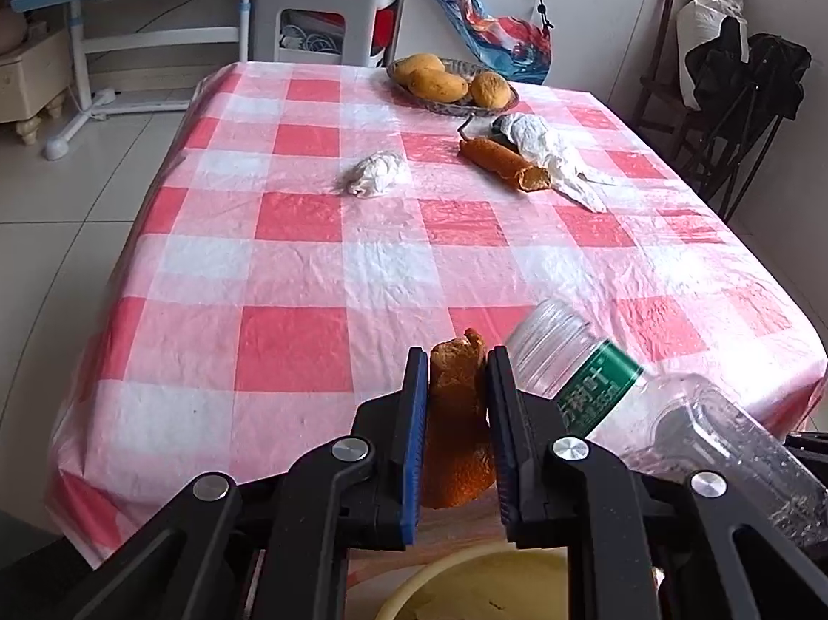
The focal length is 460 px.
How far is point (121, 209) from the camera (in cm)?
84.1
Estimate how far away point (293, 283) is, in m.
0.24
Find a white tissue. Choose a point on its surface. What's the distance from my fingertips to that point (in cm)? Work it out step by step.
Where the fingertips would meet: at (449, 365), depth ≈ 13.1 cm
White tissue: at (529, 131), depth ≈ 39.6 cm
Forward = object depth - fingertip depth = 39.6 - 13.1 = 26.5 cm
Right of the fingertips ≈ 7.1 cm
Down from the fingertips ≈ -13.8 cm
Total distance = √(forward² + right² + down²) = √(26.5² + 7.1² + (-13.8)²) = 30.7 cm
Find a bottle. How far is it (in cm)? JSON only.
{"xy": [587, 385], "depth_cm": 15.1}
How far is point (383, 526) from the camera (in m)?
0.06
